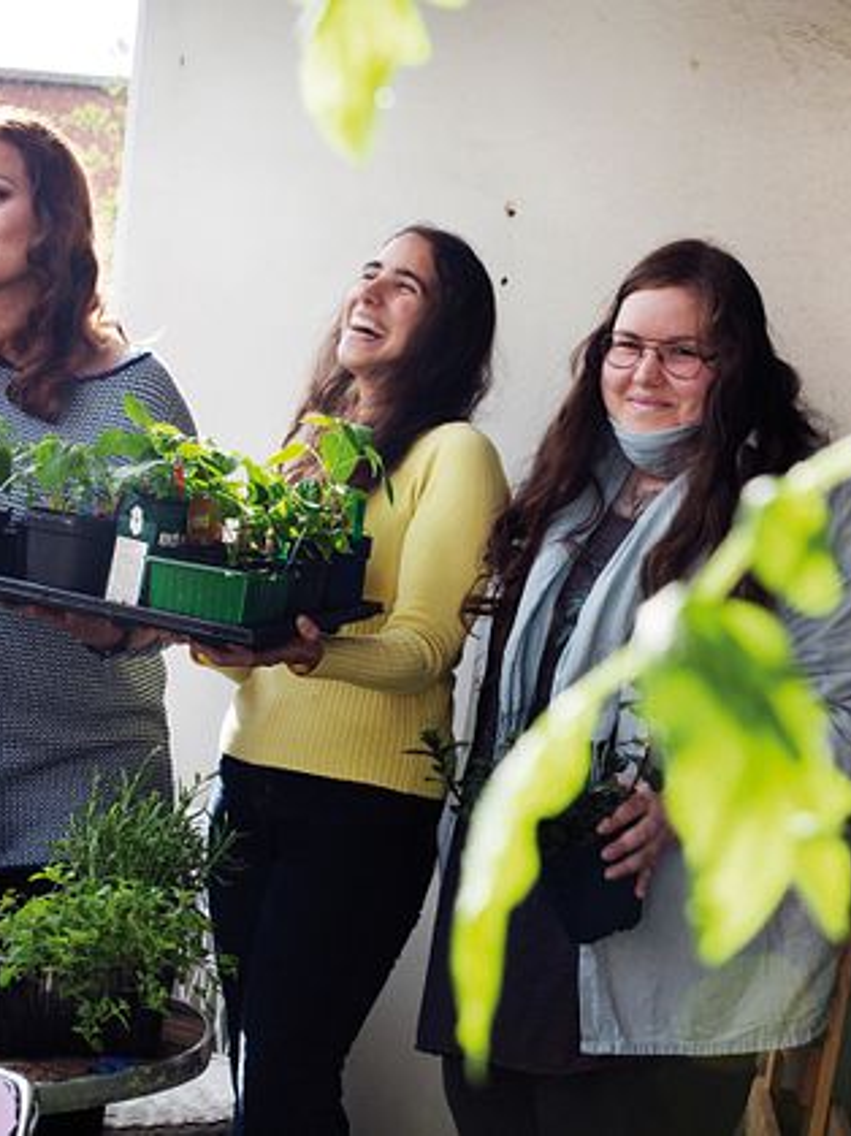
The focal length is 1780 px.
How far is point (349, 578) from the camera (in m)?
2.27
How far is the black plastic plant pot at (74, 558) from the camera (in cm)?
210.7
